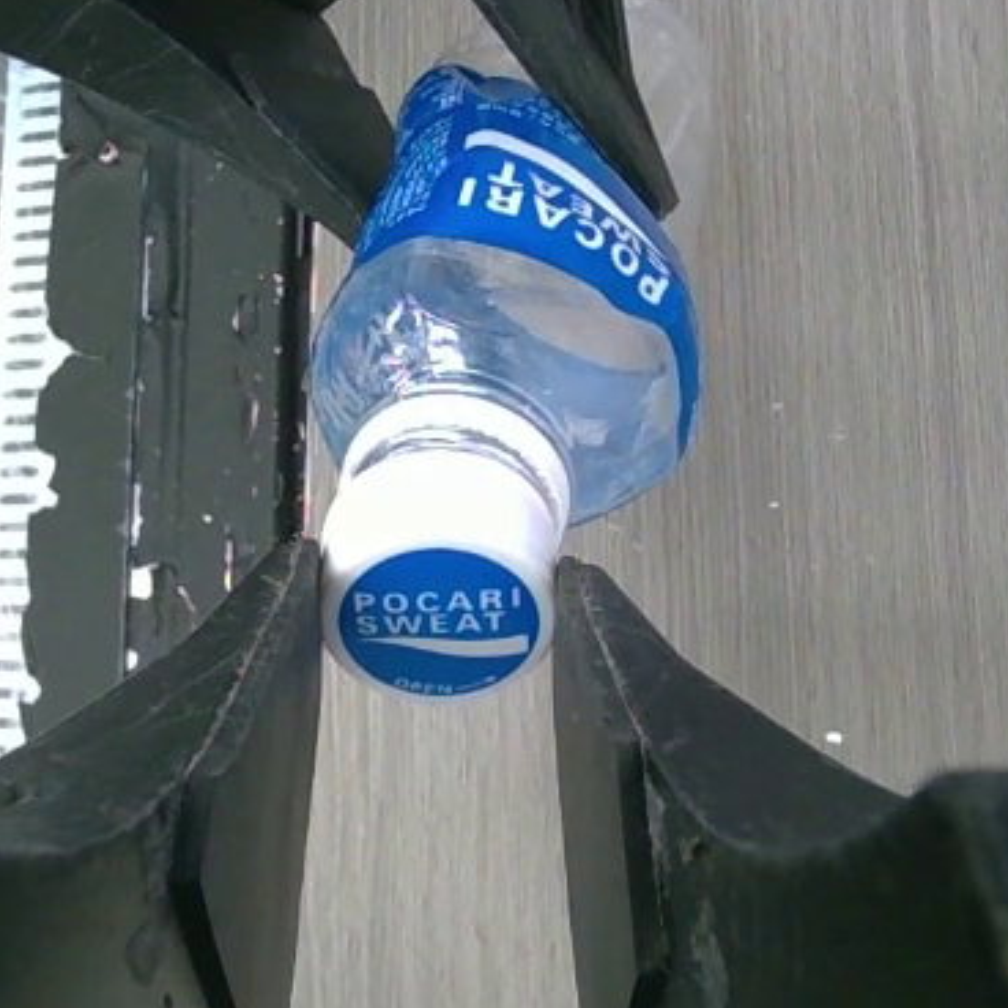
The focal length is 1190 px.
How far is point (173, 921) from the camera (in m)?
0.08
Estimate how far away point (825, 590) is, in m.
0.41
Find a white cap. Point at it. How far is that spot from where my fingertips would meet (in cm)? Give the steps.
Where the fingertips would meet: at (436, 582), depth: about 14.9 cm
White cap: at (442, 532), depth: about 13.6 cm
Ahead = object depth - fingertip depth = 13.6 - 14.9 = -1.3 cm
Right of the fingertips: about 0.1 cm
Down from the fingertips: about -0.7 cm
Total distance = sqrt(ahead^2 + right^2 + down^2) = sqrt((-1.3)^2 + 0.1^2 + (-0.7)^2) = 1.5 cm
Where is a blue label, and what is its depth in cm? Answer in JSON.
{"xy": [442, 620], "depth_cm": 13.8}
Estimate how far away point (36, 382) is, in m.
0.48
